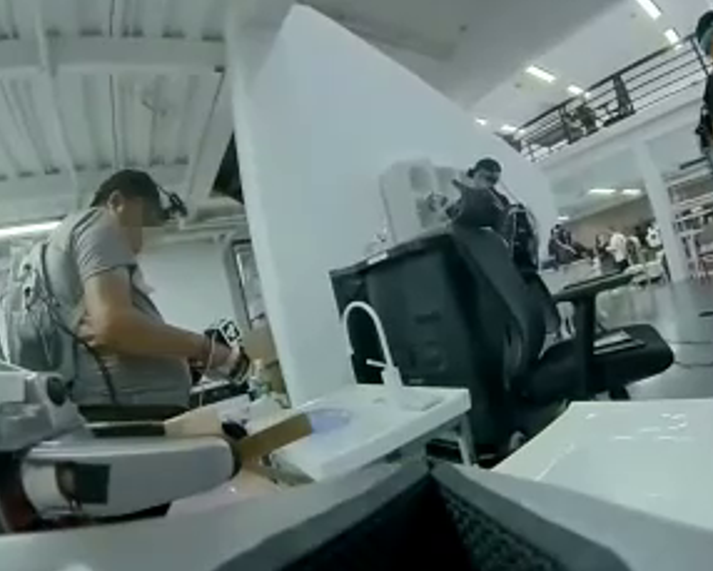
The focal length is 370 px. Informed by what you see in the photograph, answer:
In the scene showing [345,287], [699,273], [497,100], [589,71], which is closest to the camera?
[345,287]

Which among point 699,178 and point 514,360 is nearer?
point 514,360

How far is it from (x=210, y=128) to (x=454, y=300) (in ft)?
7.256

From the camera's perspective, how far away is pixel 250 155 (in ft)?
5.505

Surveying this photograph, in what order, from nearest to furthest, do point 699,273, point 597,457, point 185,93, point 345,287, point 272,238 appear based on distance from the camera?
point 597,457 < point 272,238 < point 345,287 < point 185,93 < point 699,273

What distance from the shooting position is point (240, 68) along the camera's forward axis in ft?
5.620

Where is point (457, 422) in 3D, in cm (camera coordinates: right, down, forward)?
(27.1, 38.5, 98.6)

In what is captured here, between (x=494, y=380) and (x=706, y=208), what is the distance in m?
4.854

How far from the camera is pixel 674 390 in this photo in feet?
4.788

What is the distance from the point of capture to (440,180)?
281.9 cm

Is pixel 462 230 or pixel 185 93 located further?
pixel 185 93

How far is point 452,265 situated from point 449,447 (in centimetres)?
70.4

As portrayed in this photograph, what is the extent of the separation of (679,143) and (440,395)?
557.5 centimetres

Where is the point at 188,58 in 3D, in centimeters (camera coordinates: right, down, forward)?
(-101.3, -128.4, 196.9)

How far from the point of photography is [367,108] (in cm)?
302.0

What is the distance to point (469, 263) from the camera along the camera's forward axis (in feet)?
3.831

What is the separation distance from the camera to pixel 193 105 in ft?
8.701

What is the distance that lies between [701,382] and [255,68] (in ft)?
9.078

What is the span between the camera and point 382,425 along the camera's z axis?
3.084 ft

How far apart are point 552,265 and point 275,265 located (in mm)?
2935

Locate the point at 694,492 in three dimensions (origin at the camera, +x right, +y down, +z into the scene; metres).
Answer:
(0.401, 0.263, 0.312)

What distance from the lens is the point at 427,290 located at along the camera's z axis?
1.484 metres

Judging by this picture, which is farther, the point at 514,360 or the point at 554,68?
the point at 554,68
